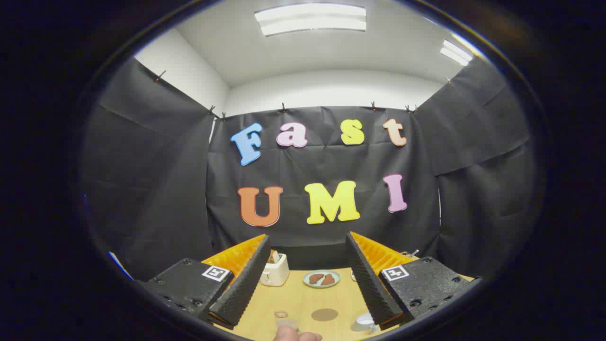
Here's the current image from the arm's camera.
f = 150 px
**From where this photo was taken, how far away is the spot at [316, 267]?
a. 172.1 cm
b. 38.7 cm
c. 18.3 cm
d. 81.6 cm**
d

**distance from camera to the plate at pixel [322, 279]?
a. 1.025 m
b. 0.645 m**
b

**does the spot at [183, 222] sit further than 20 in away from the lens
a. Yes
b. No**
a

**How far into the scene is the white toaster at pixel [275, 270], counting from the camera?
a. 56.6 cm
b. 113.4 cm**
a

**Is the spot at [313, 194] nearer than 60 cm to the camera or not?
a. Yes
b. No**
b

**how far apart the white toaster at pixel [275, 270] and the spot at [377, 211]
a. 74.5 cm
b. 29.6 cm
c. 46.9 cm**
a

